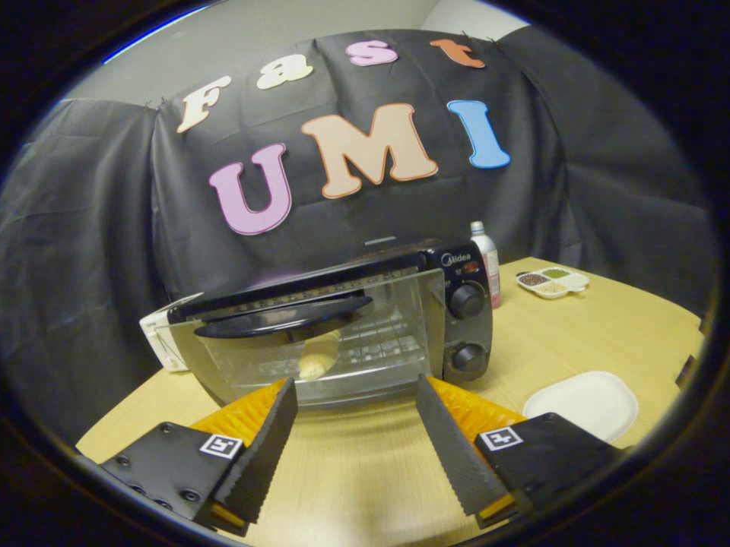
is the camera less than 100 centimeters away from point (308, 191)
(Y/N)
Y

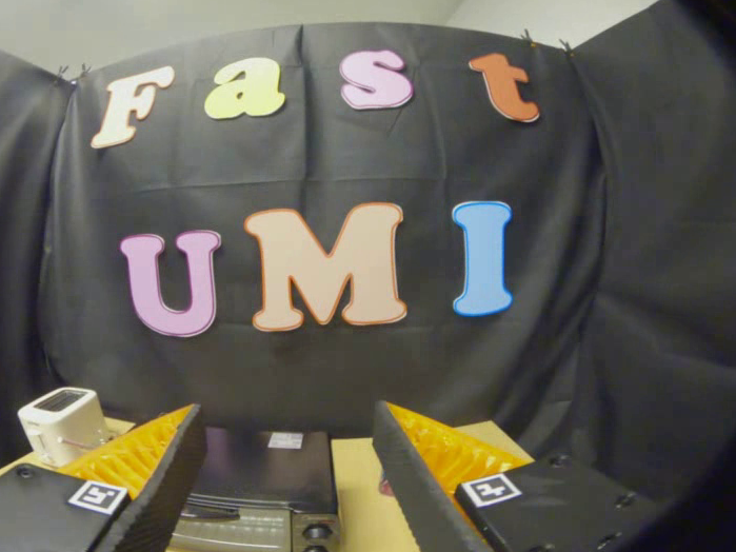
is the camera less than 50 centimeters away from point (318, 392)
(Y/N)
N

